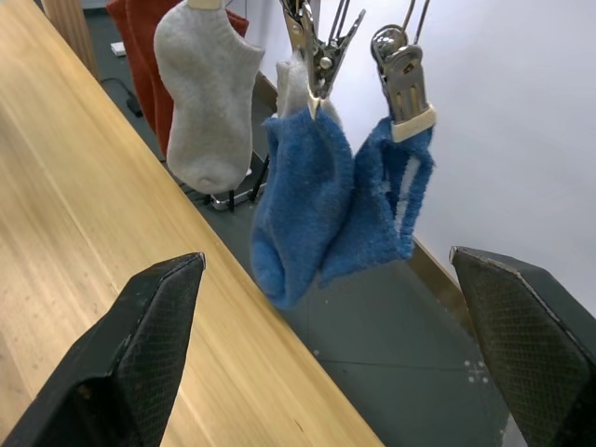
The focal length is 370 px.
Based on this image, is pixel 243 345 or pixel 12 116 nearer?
pixel 243 345

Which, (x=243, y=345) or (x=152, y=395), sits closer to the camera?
(x=152, y=395)

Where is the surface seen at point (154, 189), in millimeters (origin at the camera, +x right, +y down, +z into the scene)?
(-135, -30, 336)

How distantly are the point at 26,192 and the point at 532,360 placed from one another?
366 mm

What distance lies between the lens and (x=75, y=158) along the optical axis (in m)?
0.339

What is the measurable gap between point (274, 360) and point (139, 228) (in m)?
0.159

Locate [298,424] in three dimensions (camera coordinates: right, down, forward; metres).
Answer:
(0.000, 0.133, 0.237)

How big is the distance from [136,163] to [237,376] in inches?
8.82

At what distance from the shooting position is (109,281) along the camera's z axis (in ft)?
0.902

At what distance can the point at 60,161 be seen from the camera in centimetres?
33.4

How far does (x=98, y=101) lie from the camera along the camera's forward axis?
15.56 inches

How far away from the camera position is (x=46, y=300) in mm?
259

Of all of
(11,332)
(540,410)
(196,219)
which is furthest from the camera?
(196,219)

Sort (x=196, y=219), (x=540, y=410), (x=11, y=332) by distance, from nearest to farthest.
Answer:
(x=540, y=410), (x=11, y=332), (x=196, y=219)

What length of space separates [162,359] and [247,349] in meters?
0.198

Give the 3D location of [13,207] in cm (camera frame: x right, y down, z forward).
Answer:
(-23.5, -1.2, 29.4)

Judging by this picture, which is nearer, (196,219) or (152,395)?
(152,395)

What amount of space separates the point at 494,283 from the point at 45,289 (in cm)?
29.7

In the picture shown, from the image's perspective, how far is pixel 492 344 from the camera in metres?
0.083

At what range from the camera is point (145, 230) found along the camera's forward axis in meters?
0.308

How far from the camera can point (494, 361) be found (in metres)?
0.082

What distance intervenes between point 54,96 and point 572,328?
0.477m

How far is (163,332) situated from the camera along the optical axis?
0.234ft
